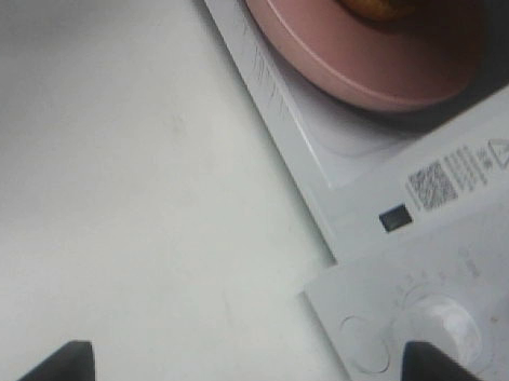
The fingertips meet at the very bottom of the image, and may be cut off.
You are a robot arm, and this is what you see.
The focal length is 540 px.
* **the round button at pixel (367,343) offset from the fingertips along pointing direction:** 16.1cm
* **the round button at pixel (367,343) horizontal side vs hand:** right
